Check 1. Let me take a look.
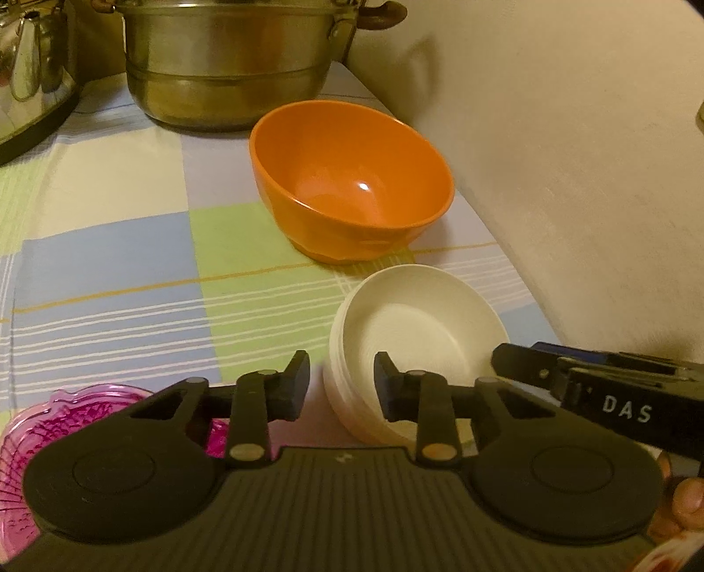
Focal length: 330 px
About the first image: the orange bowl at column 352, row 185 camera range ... 28.7 cm
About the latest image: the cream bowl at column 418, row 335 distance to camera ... 21.7 cm
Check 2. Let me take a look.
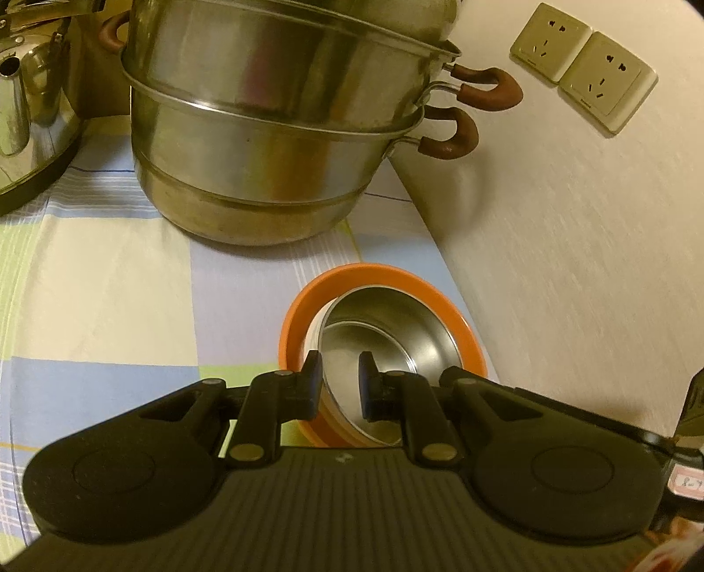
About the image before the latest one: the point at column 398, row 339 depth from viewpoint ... 21.3 cm
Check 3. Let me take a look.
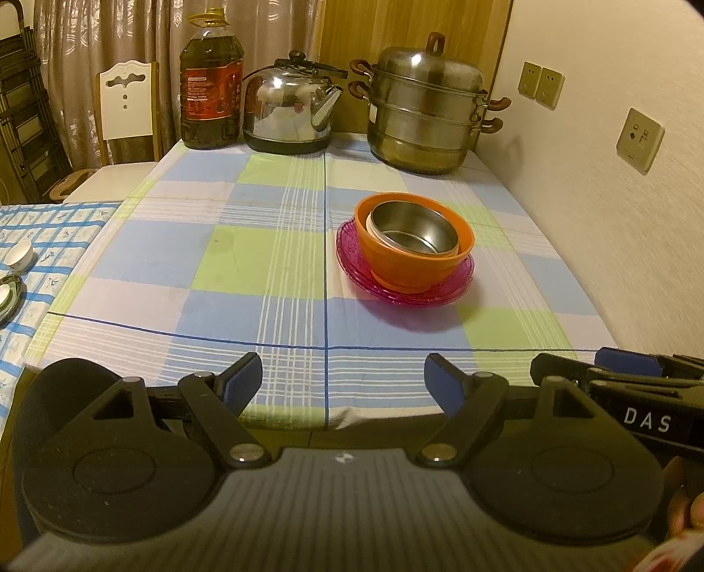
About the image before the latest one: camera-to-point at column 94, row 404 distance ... 17.4 cm
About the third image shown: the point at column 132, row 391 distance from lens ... 7.8 cm
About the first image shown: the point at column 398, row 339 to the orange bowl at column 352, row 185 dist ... 14.7 cm
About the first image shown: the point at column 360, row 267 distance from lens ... 25.9 cm
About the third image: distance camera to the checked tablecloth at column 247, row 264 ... 44.8 cm
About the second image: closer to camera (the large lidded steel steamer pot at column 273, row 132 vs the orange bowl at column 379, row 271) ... The large lidded steel steamer pot
